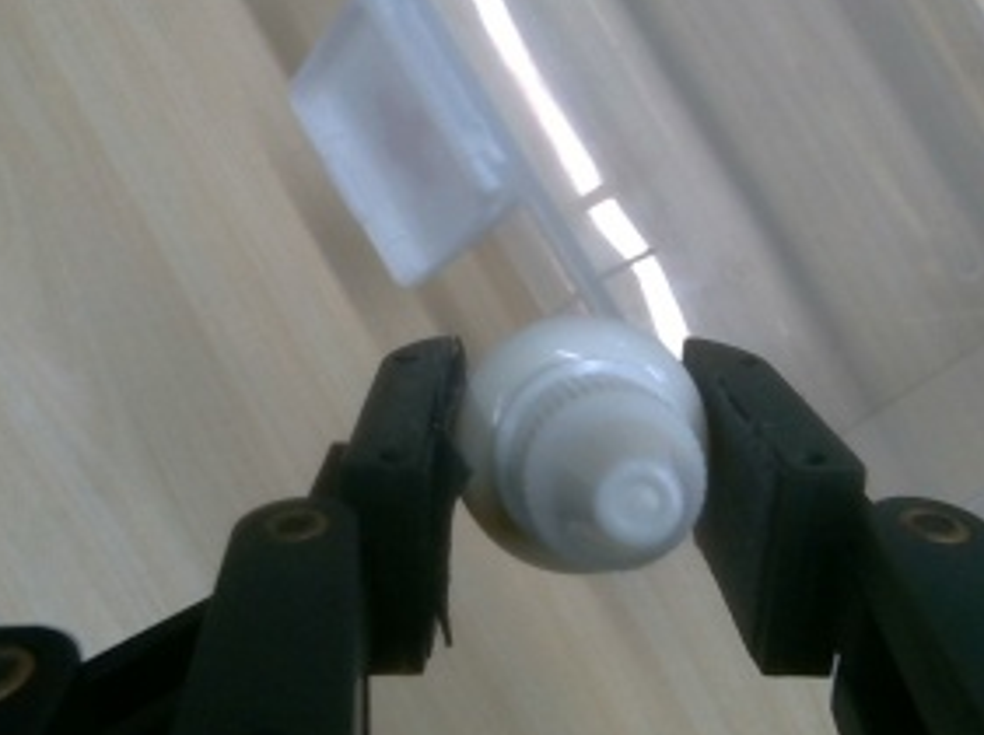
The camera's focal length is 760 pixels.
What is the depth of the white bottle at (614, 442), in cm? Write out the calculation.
True size ≈ 2.7 cm
Opposite edges: (464, 452), (702, 437)
Size in pixels = sqrt((702 - 464)^2 + (452 - 437)^2) = 238 px
Depth = focal length * true size / size in pixels = 760 * 2.7 / 238 = 8.6 cm
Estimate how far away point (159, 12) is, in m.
0.270
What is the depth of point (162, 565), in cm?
26.2
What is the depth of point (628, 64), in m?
0.282
